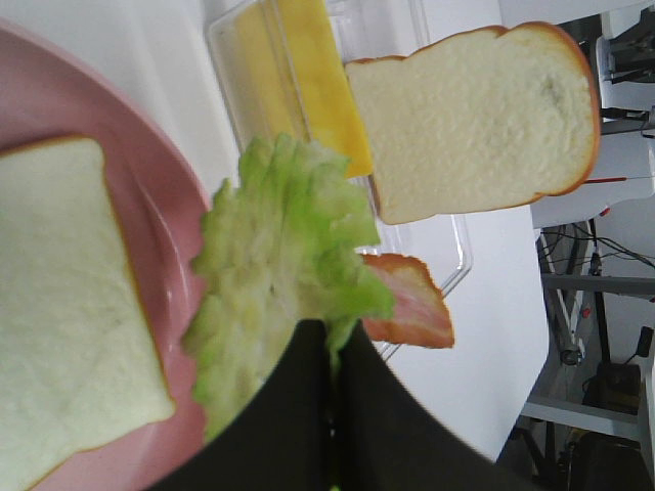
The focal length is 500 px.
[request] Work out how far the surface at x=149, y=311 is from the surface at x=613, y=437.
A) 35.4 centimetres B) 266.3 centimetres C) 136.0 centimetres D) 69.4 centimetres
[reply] B
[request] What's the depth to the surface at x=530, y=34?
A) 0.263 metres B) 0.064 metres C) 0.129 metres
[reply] A
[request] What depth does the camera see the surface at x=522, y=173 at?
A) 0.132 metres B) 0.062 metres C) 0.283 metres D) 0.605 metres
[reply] C
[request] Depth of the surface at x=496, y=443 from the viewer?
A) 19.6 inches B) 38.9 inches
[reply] A
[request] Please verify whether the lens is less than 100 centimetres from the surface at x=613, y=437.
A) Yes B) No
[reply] B
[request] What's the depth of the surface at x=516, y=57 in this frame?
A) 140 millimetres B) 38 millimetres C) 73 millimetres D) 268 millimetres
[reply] D
